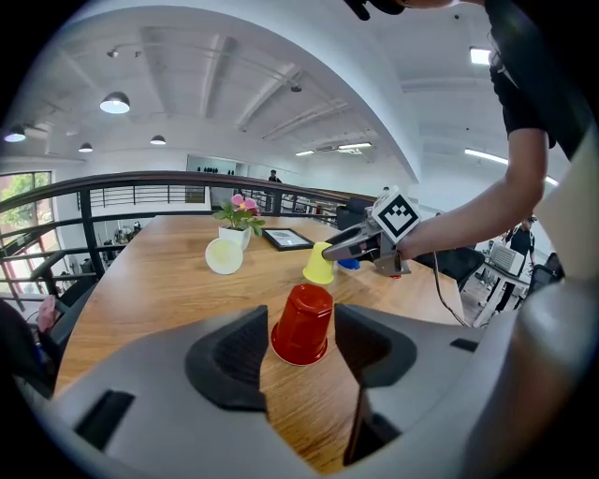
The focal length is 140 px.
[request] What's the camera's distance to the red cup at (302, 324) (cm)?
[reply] Roughly 12.2 cm.
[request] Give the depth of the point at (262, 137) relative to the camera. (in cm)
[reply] Roughly 493.7 cm from the viewpoint.
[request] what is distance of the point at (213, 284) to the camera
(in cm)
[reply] It's roughly 22.7 cm from the lens.
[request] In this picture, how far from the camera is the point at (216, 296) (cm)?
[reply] I'd say 20.4 cm.
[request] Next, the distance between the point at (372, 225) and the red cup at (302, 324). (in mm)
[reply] 210 mm
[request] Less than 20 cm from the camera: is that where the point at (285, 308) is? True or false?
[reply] true
